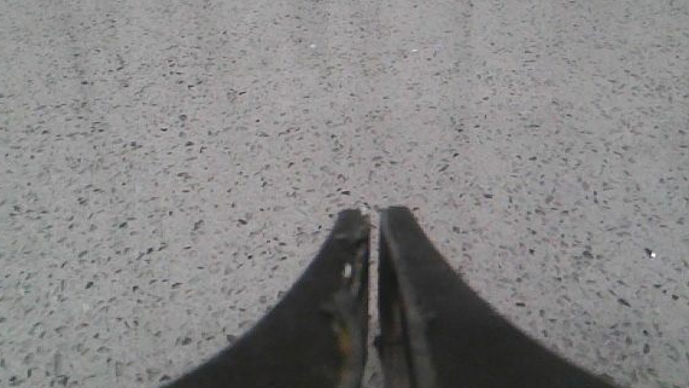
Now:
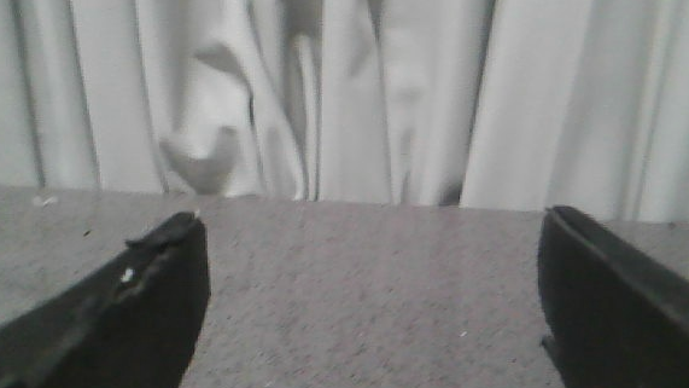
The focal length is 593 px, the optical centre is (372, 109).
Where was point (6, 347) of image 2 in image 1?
on the gripper
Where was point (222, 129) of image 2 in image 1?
out of view
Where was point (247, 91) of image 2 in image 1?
out of view
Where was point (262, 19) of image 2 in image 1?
out of view
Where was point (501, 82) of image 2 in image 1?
out of view
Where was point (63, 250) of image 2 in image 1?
out of view
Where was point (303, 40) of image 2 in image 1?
out of view
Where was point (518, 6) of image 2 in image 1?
out of view
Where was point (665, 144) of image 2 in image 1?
out of view
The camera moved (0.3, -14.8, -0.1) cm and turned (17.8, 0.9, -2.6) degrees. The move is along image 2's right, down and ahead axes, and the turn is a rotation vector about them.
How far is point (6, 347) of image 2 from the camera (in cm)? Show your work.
Same point in image 1: it moves with the camera, so can't triangulate
Estimated depth ≈ 6.4 cm
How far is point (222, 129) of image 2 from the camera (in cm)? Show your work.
Same point in image 1: out of view, so can't triangulate
Estimated depth ≈ 61.0 cm
